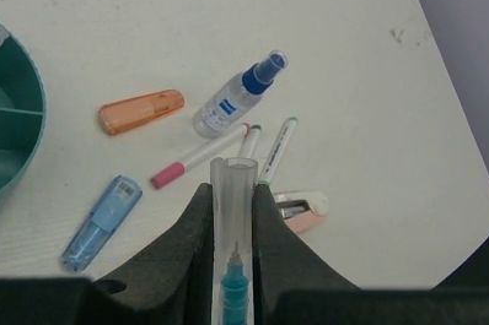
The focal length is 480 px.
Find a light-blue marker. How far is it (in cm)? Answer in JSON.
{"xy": [121, 196], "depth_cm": 39.1}
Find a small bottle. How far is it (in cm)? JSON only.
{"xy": [243, 90], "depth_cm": 40.4}
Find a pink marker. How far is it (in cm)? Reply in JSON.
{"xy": [232, 135], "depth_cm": 48.3}
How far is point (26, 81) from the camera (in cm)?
31.5
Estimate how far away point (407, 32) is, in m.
0.739
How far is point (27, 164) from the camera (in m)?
0.282
